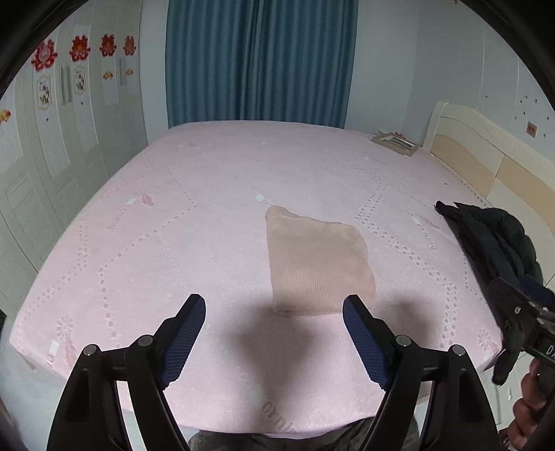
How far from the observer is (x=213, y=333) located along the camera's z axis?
1.100ft

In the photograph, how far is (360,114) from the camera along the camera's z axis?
72.88 inches

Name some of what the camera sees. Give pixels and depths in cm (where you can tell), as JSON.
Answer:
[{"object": "pink bed", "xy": [194, 208], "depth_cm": 59.5}, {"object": "beige ribbed knit garment", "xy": [317, 264], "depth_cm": 44.8}, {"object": "jacket", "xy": [493, 243]}]

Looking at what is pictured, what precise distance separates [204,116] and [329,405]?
7.693 feet

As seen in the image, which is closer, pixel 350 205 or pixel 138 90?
pixel 350 205

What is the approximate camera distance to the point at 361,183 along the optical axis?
2.577 feet

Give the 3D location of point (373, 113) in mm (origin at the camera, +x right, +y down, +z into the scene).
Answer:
(1060, -1369, 1830)

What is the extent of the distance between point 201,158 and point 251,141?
321 millimetres

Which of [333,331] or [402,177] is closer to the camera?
[333,331]

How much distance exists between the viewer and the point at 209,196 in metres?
0.643

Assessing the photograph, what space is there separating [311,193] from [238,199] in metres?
0.240

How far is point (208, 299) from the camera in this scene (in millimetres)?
385

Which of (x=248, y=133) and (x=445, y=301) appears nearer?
(x=445, y=301)

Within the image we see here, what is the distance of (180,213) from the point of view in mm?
574

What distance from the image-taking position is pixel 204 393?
0.254m

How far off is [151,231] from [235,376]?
0.425 m

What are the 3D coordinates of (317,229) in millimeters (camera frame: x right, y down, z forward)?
(105, -26, 518)

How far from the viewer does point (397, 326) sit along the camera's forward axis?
0.357 m
